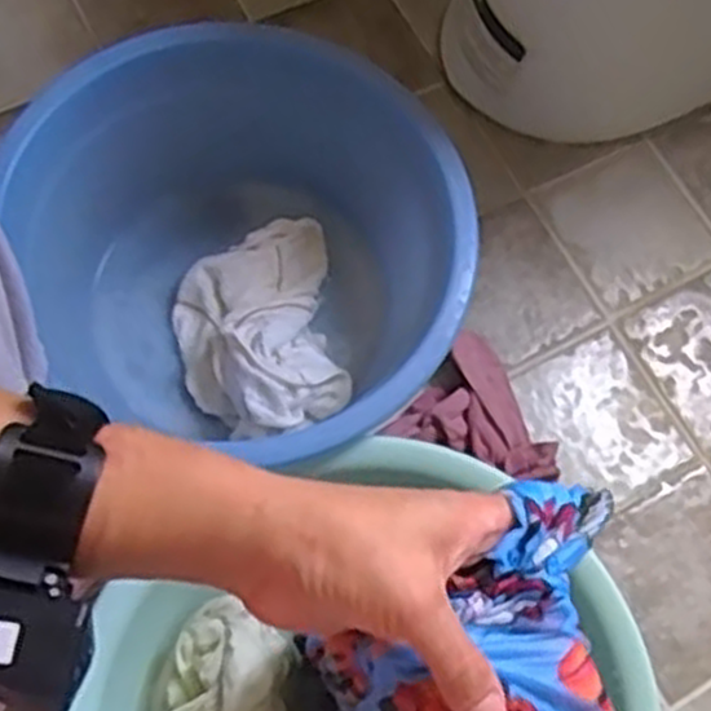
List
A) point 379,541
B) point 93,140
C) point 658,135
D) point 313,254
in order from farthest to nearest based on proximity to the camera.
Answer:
point 658,135 → point 313,254 → point 93,140 → point 379,541

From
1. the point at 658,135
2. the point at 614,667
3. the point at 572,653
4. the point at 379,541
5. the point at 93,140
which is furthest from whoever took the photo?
the point at 658,135

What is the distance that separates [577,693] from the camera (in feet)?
1.212

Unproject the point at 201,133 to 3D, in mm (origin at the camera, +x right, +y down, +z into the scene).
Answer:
(-133, -192, 828)

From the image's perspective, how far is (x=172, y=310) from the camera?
2.852ft

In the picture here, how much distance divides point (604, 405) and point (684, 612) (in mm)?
190

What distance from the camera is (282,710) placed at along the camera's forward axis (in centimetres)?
68.7

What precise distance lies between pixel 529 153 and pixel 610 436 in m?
0.302

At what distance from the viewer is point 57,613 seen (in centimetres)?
33.0

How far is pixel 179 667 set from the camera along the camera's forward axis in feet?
2.329

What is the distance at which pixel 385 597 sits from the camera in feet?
1.104

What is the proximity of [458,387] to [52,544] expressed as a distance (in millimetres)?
546

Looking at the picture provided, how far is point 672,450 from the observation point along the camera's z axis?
2.878 ft

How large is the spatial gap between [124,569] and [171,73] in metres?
0.535

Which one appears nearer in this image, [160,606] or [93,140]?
[160,606]

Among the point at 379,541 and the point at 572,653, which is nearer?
the point at 379,541

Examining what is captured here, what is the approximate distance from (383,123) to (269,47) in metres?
0.120

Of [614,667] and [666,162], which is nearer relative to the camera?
[614,667]

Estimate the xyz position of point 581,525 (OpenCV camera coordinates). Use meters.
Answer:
(0.095, 0.071, 0.407)

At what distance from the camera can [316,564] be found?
34.1 centimetres

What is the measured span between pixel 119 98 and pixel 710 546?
2.052 feet

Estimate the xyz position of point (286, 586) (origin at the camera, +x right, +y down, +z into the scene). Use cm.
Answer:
(-2.4, 8.0, 34.7)

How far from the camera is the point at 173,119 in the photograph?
2.663 ft
